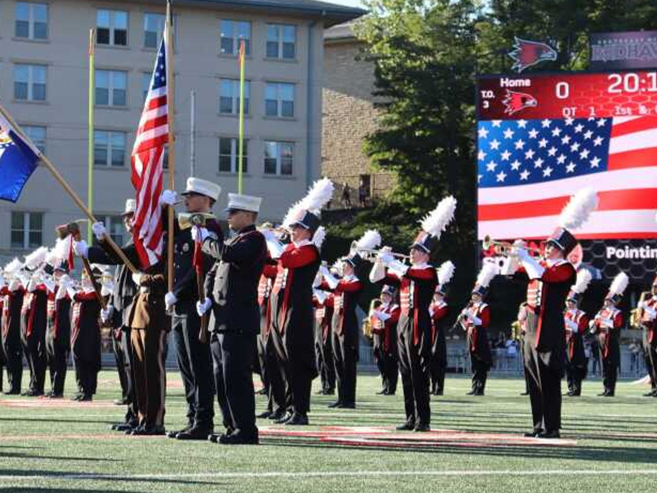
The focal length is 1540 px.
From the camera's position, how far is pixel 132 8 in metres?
55.3

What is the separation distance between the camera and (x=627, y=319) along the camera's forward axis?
39.2 metres

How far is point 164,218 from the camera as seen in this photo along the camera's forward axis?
12239 millimetres

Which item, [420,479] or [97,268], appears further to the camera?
[97,268]

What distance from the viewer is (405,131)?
52.8m

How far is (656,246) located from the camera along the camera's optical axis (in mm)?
32264

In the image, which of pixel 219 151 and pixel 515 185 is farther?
pixel 219 151

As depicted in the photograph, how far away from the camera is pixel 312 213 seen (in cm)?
1419

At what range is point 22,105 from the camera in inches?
2098

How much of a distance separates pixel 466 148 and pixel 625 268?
20.7 metres

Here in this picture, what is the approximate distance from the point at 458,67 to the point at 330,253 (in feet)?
25.6

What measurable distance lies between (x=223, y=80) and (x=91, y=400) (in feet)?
126

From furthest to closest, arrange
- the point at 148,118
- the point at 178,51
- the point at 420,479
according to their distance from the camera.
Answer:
the point at 178,51
the point at 148,118
the point at 420,479

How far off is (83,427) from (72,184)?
4251 centimetres

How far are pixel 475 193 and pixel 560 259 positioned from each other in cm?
3971

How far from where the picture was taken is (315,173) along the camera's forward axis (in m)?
58.8

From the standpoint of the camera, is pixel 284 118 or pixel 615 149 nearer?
pixel 615 149

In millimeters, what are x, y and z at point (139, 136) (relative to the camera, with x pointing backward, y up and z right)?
(-12390, 890, -1532)

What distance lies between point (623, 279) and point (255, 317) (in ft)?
60.5

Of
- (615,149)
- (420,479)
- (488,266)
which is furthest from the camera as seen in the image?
(615,149)

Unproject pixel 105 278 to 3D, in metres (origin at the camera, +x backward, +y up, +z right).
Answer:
(-20.66, -0.43, -3.01)

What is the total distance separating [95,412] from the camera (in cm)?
1610

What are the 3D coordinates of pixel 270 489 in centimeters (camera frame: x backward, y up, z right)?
(-755, -119, -29)
